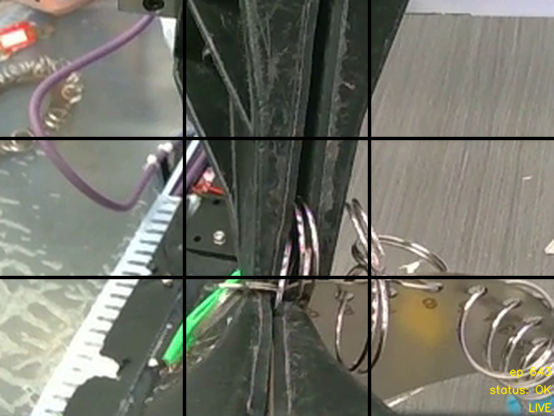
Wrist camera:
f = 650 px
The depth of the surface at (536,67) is 59.3 cm.
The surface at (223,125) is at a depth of 17.6 cm.
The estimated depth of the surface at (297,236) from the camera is 14.4 cm.
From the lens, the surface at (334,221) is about 14.6 cm away.
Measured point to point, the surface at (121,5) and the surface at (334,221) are 9.0 cm apart.
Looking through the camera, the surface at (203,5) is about 16.8 cm away.
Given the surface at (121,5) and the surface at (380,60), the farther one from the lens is the surface at (121,5).
